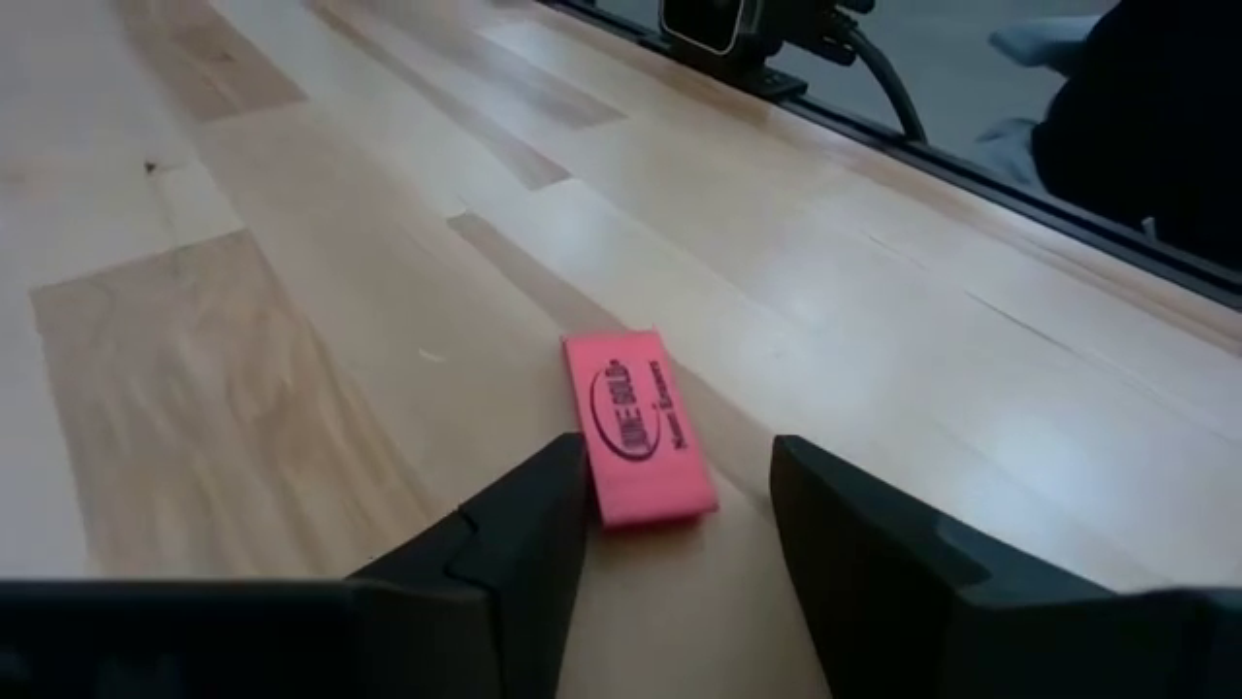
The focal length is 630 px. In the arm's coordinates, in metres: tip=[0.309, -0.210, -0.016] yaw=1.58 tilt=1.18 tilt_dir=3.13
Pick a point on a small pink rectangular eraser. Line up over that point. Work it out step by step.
Small pink rectangular eraser: at (637, 426)
Spot straight below the gripper: (683, 465)
Error right in the picture ~ -0.009 m
Error up in the picture ~ 0.008 m
Picture right, in the arm's axes = (cos(yaw), sin(yaw)) = (cos(1.58), sin(1.58)) = (-0.009, 1.000)
Picture up, in the arm's axes = (-sin(yaw), cos(yaw)) = (-1.000, -0.009)
Move = error right * picture right + error up * picture up = -0.009 * (-0.009, 1.000) + 0.008 * (-1.000, -0.009) = (-0.008, -0.009) m
New position = tip + move = (0.309, -0.210) + (-0.008, -0.009) = (0.301, -0.219) m
Length of the move = sqrt((-0.008)**2 + (-0.009)**2) = 0.012 m
Lined up already (within 0.02 m)? 0.012 < 0.02, so yes
